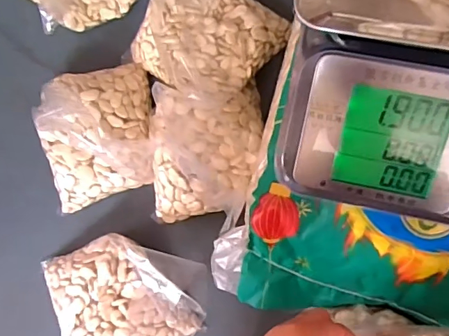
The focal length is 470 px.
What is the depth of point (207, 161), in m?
0.566
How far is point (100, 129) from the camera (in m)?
0.578
